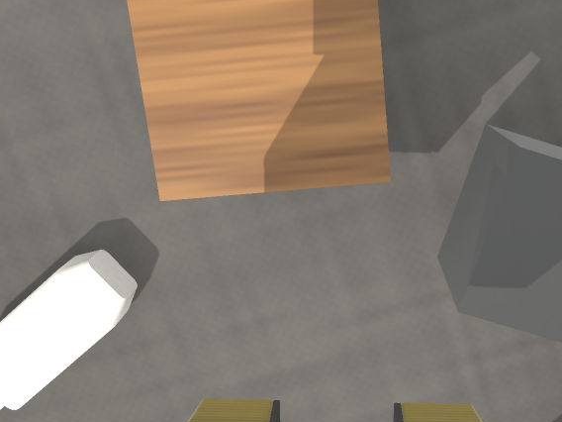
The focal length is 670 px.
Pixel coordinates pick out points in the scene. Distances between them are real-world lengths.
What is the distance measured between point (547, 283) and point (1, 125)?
115mm

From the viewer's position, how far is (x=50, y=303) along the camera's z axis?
5.57 inches

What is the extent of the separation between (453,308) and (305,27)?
77mm

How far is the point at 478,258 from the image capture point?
0.372 ft

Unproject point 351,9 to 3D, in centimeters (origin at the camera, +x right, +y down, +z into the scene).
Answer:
(1.0, -3.0, 9.9)

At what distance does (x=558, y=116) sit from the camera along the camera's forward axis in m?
0.135

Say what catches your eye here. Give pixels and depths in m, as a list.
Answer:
- plug [38, 340]: 0.144 m
- cube [260, 85]: 0.103 m

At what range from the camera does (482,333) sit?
0.149m

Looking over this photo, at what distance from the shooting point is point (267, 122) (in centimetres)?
10.5

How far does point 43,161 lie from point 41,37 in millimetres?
26

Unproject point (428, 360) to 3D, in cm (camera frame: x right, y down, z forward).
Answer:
(3.4, 3.4, 15.2)

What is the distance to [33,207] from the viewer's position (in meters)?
0.152

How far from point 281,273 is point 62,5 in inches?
2.81

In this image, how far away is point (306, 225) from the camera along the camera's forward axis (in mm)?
147

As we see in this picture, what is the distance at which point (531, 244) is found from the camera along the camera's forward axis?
112mm
